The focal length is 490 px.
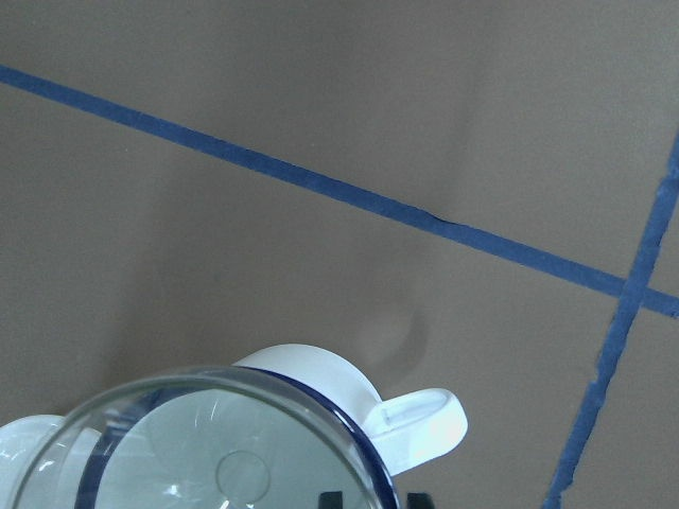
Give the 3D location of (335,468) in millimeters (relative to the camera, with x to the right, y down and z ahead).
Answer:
(-1, 71, 166)

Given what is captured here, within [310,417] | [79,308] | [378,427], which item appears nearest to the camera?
[310,417]

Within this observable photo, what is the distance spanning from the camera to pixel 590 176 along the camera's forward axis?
0.236m

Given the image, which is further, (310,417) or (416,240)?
(416,240)

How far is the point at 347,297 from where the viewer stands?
0.251 metres

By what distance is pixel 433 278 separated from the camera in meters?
0.245

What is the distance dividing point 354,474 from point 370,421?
0.139 ft

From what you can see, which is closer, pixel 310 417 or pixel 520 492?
pixel 310 417

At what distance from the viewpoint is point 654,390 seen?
9.06 inches

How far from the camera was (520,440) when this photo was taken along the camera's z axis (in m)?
0.238

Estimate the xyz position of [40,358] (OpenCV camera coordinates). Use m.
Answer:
(-0.166, 0.056, 0.274)

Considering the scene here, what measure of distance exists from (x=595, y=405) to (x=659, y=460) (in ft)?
0.123

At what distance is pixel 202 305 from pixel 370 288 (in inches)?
3.54

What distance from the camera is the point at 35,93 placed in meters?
0.276

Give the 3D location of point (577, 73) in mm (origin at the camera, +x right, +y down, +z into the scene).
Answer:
(115, -89, 238)

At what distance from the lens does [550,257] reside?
0.238 meters

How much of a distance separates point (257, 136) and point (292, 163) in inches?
0.95

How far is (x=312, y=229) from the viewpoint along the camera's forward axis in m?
0.254

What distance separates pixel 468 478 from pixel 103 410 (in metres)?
0.169

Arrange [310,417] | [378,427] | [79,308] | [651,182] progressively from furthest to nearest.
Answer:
[79,308] → [651,182] → [378,427] → [310,417]

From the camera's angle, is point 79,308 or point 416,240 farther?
point 79,308

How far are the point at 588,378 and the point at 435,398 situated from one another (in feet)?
0.287

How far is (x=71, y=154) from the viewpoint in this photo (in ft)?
0.895
